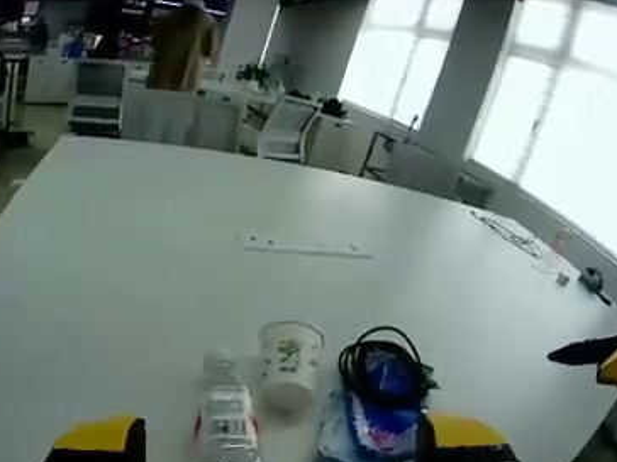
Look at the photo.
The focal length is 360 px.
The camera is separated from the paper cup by 36.2 cm.
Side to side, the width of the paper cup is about 5.6 cm.
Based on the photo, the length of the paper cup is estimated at 9.8 cm.
